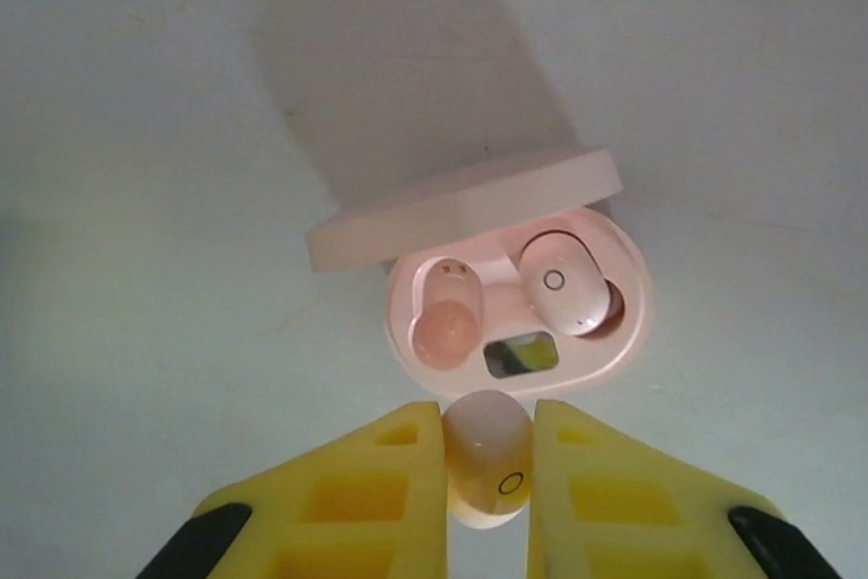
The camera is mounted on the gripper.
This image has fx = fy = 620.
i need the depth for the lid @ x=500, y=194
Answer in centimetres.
Somewhere near 9.5 cm.
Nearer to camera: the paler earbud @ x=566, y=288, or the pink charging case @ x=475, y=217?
It looks like the pink charging case is nearer.
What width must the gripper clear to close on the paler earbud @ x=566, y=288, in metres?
Around 0.015 m, I'd say.
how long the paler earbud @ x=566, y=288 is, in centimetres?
I make the paler earbud @ x=566, y=288 about 2.2 cm.
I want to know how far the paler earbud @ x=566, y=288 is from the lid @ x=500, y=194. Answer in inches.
It's about 1.5 in.
